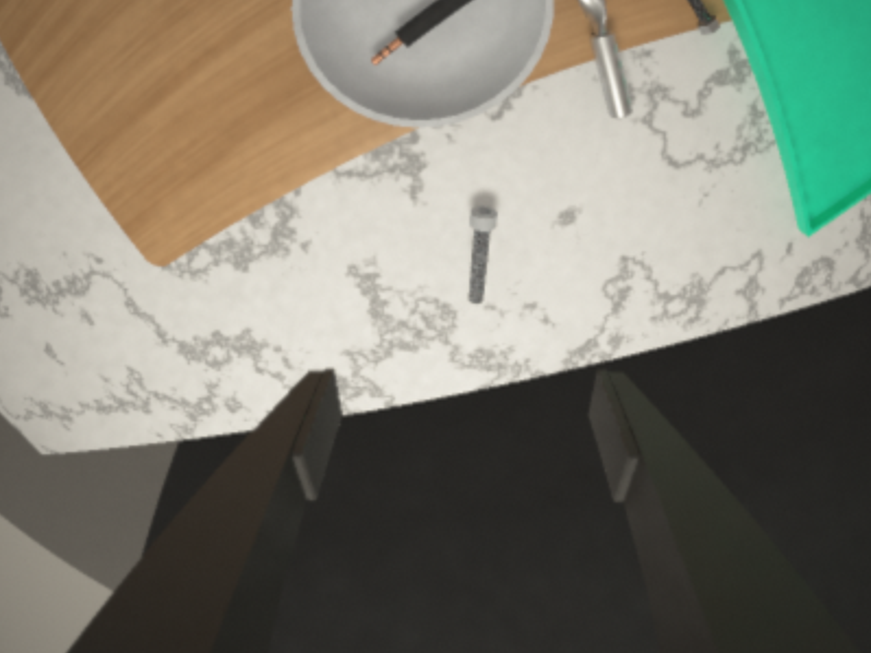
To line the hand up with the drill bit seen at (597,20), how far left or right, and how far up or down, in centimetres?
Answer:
right 5.0 cm, then up 8.9 cm
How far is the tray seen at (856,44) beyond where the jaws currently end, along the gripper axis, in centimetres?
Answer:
12.0 cm
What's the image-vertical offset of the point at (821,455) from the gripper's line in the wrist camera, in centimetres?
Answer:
down 23.2 cm
